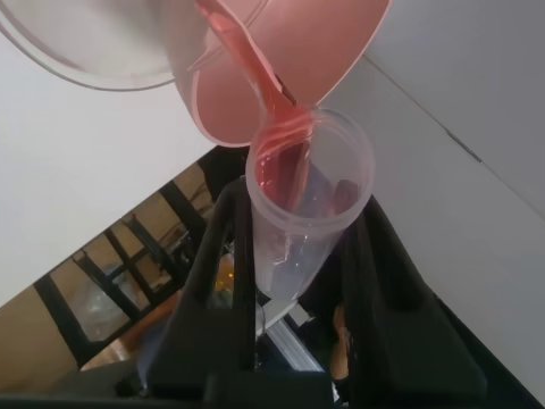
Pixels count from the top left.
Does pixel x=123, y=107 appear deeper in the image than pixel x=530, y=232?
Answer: nope
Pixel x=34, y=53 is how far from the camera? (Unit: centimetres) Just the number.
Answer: 18.4
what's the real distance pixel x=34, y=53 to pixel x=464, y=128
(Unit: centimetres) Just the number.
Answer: 36.4
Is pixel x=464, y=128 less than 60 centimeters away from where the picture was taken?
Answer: yep
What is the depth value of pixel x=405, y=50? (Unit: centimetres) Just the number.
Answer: 36.3
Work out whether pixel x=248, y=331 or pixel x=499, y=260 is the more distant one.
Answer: pixel x=499, y=260
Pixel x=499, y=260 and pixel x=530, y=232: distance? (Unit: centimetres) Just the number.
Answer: 5.7
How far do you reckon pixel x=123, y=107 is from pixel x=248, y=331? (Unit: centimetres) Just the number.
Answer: 22.1
